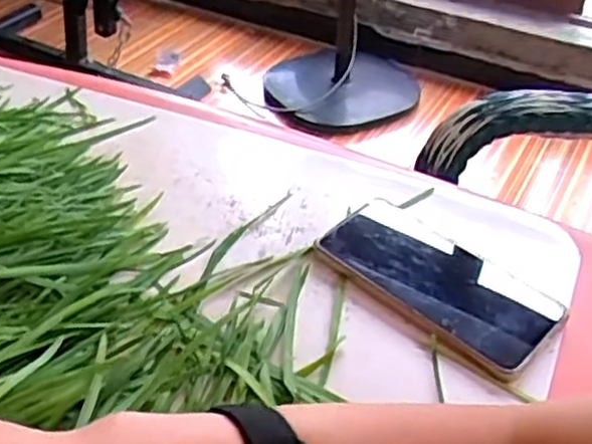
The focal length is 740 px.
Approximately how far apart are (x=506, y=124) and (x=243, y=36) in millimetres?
1927

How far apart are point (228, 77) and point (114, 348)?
214.7cm

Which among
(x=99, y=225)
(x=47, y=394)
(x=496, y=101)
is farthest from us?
(x=496, y=101)

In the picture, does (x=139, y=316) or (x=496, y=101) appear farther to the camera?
(x=496, y=101)

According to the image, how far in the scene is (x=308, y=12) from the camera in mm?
2628

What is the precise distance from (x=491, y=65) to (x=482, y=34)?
0.336 ft

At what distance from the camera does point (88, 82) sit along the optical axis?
0.743 metres

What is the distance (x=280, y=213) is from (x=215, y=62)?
208.3cm

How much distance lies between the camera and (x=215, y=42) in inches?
103.20

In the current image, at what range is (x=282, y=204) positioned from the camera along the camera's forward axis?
1.909ft

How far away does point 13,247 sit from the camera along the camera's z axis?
498mm

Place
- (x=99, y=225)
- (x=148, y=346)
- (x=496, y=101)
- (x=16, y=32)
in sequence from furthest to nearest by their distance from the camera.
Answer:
(x=16, y=32), (x=496, y=101), (x=99, y=225), (x=148, y=346)

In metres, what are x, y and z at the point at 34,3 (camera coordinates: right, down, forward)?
(-0.903, -0.756, 2.550)

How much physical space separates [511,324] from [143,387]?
0.781 ft

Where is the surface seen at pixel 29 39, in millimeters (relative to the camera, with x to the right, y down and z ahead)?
(-934, -640, 2586)

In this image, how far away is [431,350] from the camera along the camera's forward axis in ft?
1.551

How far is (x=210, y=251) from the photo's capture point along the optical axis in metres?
0.540

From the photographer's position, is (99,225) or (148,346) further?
(99,225)

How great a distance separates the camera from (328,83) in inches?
95.53

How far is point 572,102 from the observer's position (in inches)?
34.07

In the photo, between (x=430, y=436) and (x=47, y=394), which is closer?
(x=430, y=436)

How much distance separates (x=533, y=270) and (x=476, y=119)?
1.192 ft

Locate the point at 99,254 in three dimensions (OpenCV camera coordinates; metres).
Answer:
(-0.138, 0.023, 0.516)
